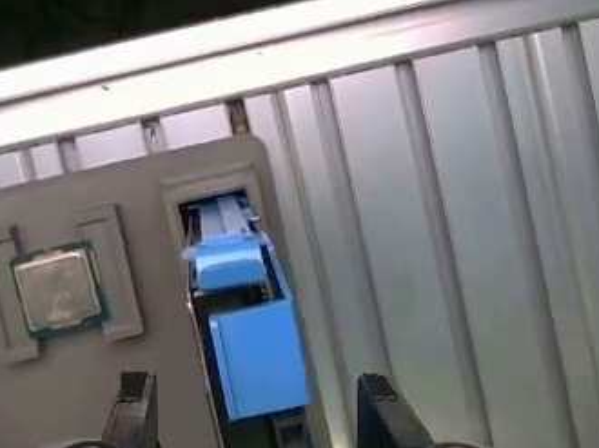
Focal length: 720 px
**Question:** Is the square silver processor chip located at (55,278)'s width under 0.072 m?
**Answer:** yep

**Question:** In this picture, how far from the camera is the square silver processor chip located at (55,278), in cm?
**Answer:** 31.2 cm

